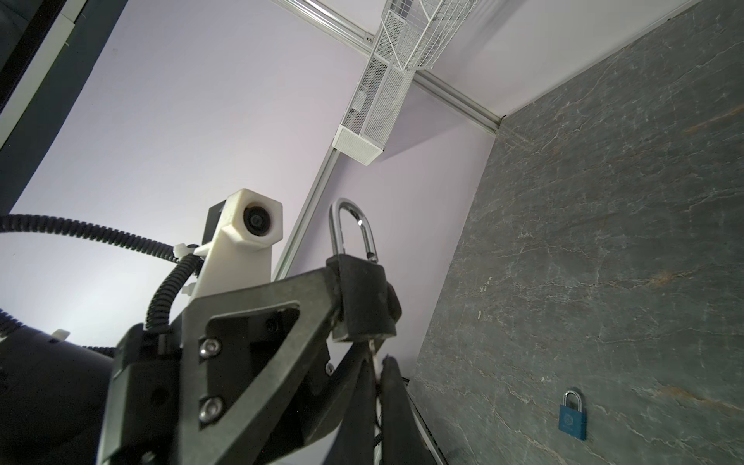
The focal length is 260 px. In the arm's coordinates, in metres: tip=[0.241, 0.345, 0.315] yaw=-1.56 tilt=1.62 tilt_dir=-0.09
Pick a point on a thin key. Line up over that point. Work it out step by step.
Thin key: at (373, 353)
Where the gripper would land: (373, 373)
Error right in the picture ≈ 0.003 m
Error up in the picture ≈ 0.004 m
Picture right, in the arm's axes = (cos(yaw), sin(yaw)) = (cos(-1.56), sin(-1.56)) = (0.011, -1.000)
Picture up, in the arm's axes = (-sin(yaw), cos(yaw)) = (1.000, 0.011)
Move = error right × picture right + error up × picture up = 0.003 × (0.011, -1.000) + 0.004 × (1.000, 0.011) = (0.004, -0.003) m
Target = tip + move = (0.241, 0.345) + (0.004, -0.003) = (0.245, 0.342) m
Distance to move = √(0.004² + (-0.003)²) = 0.005 m
Lined up already (within 0.02 m)? 0.005 < 0.02, so yes
